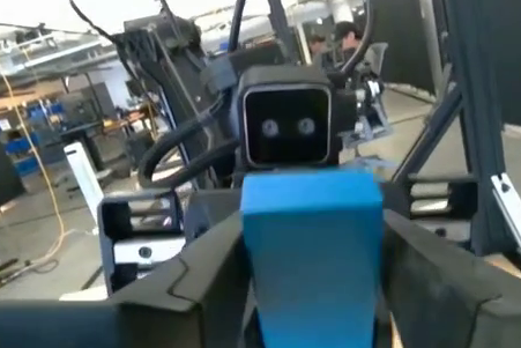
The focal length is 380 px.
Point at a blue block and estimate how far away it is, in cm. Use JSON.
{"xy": [312, 212], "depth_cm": 8.0}
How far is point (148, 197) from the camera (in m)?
0.178
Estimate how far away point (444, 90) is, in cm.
44.6
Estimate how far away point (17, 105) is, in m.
4.641
